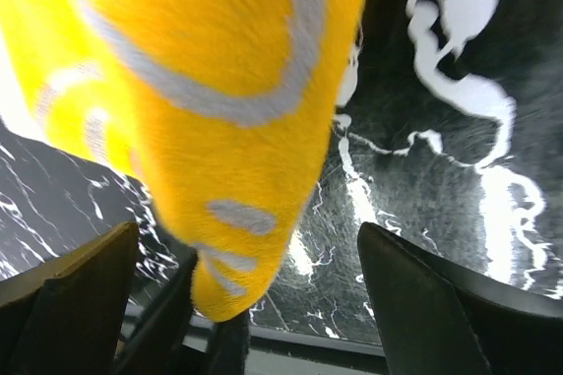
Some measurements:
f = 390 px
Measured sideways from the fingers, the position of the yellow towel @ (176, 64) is 1.3 cm to the left.
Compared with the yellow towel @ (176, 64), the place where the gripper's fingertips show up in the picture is lower.
